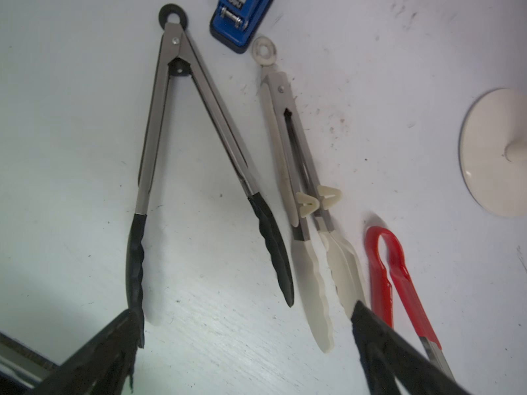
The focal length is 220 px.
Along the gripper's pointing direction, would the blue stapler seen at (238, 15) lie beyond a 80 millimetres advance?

Yes

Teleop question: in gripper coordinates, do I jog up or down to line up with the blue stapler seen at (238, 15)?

Up

